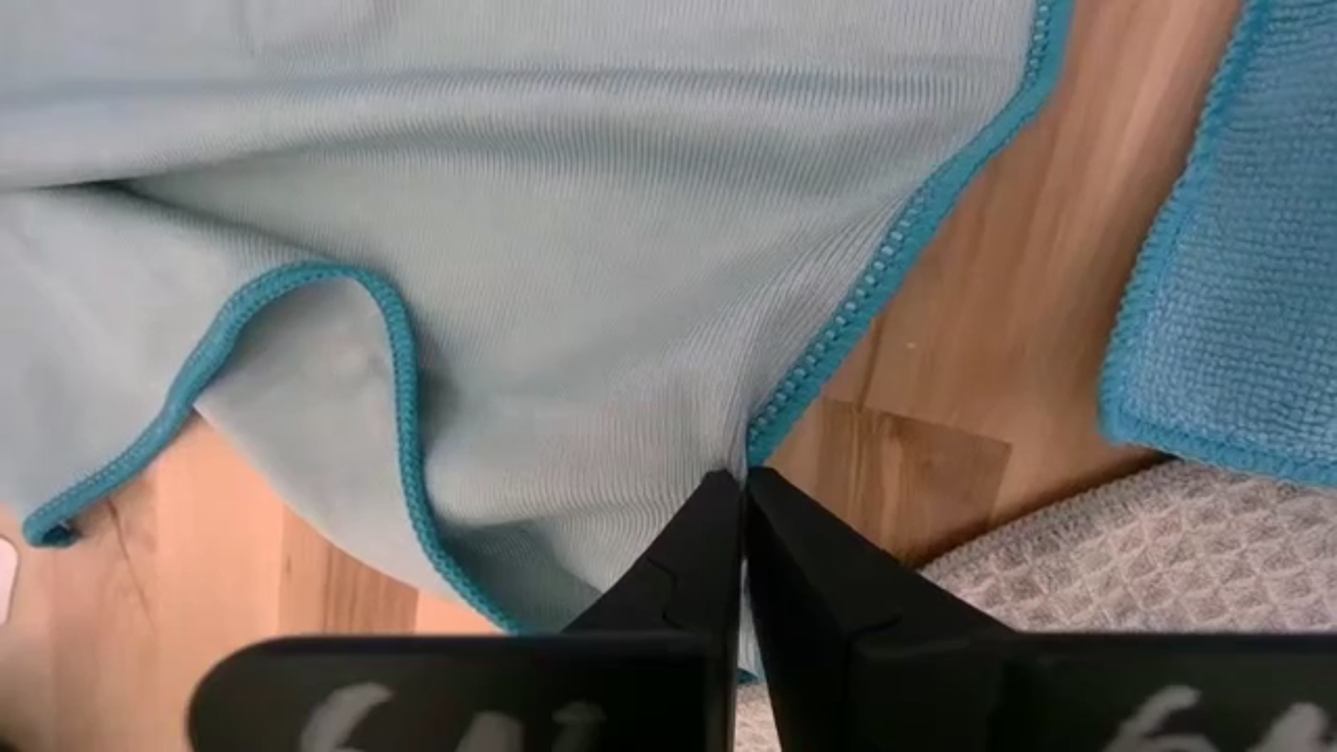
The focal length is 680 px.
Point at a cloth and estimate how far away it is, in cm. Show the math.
Location: (1218, 389)
Opposite edges: (1218, 72), (1218, 464)
Size in the image = 464 - 72 = 392 px
Actual size ≈ 6.8 cm
Depth = focal length × actual size / size in the image = 680 × 6.8 / 392 = 11.8 cm
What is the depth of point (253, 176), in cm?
16.4
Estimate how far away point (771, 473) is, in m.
0.10
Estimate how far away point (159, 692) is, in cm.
21.5
